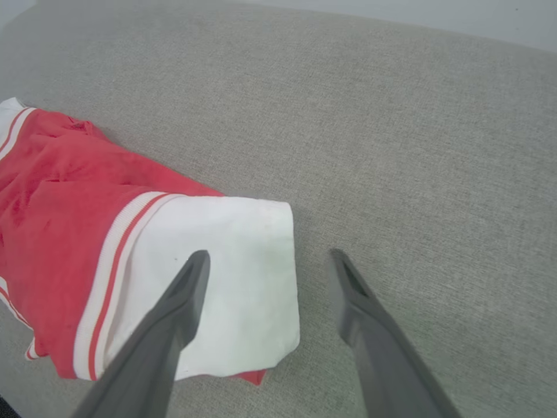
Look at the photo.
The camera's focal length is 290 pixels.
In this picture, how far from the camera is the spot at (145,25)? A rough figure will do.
The depth is 0.35 m.
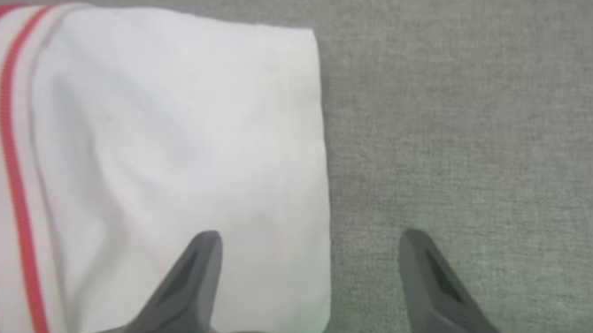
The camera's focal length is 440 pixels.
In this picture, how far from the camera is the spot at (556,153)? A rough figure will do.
The depth is 0.13 m.
